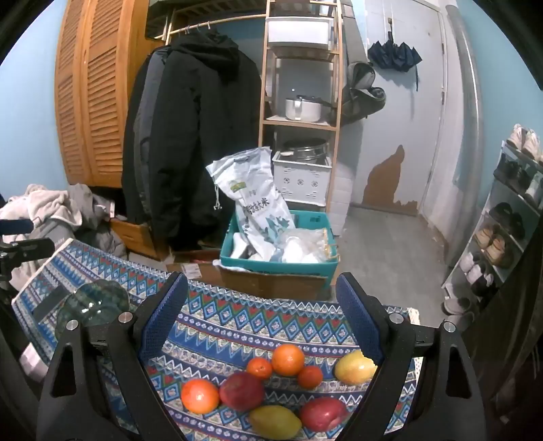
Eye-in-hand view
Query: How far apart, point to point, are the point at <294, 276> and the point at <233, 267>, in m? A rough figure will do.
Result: 0.18
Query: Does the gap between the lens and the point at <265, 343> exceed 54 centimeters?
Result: No
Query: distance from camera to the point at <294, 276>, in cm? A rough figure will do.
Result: 60
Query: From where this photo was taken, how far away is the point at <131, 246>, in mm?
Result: 1021
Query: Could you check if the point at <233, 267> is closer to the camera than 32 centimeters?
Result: No
